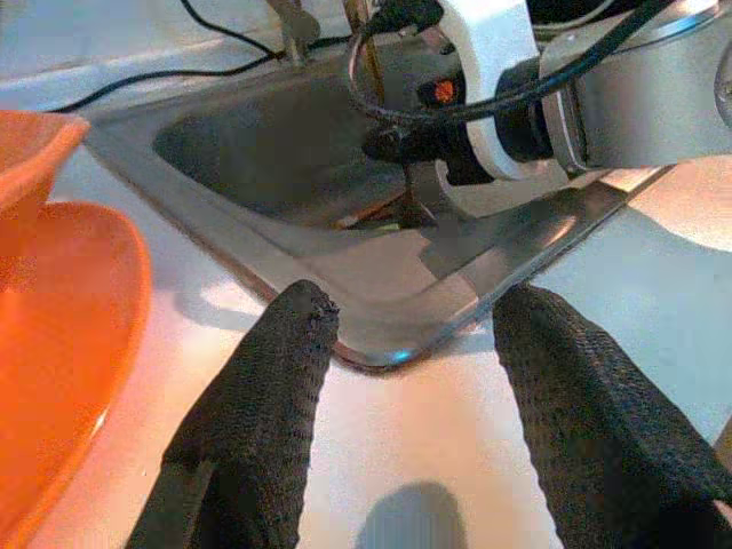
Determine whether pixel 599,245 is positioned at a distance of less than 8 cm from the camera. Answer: No
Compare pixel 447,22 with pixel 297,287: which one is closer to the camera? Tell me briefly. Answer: Pixel 297,287.
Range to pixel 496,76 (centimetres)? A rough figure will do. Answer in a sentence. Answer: That's 20 cm.
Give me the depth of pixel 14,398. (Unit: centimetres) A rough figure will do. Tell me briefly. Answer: Depth: 14 cm.
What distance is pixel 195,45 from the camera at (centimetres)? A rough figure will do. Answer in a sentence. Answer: Its depth is about 49 cm.
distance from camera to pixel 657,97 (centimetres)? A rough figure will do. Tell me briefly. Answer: Approximately 16 cm.
